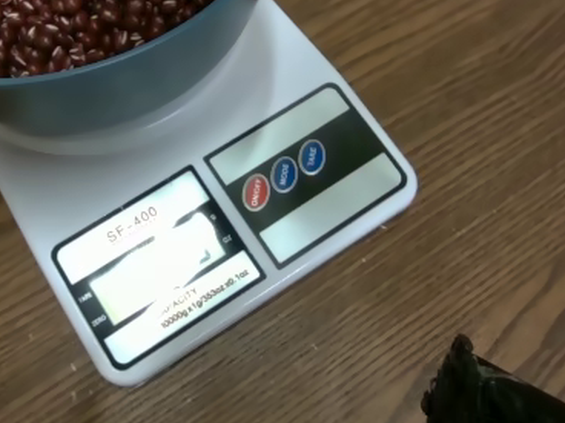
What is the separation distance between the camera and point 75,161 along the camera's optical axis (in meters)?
0.201

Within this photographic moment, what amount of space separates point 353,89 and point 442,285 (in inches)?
3.95

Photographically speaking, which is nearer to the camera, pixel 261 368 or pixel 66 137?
pixel 66 137

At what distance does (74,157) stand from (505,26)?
0.735 ft

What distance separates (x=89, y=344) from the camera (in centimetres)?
18.2

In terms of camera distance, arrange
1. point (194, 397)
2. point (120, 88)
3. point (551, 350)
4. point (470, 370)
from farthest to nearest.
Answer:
point (551, 350), point (194, 397), point (120, 88), point (470, 370)

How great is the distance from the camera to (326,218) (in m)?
0.210

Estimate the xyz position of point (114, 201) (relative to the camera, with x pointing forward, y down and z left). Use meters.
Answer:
(0.197, -0.004, 0.069)

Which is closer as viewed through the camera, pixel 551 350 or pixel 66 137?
pixel 66 137

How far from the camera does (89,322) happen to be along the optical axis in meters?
0.184

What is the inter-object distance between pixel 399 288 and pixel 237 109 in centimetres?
10.2

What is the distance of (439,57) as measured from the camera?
0.855 feet

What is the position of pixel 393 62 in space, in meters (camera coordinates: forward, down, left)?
(0.258, -0.075, -0.054)

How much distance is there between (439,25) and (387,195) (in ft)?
0.358

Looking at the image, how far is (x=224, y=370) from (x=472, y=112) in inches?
6.52

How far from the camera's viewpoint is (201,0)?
0.194 meters

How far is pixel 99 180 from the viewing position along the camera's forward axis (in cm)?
19.9

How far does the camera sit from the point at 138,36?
0.182m

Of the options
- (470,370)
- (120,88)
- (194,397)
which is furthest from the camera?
(194,397)

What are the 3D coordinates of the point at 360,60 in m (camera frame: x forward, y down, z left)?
(0.256, -0.076, -0.038)

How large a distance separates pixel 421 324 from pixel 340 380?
4.1 centimetres

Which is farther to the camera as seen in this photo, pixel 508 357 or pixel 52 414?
pixel 508 357

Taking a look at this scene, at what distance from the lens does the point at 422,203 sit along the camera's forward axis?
0.233 m
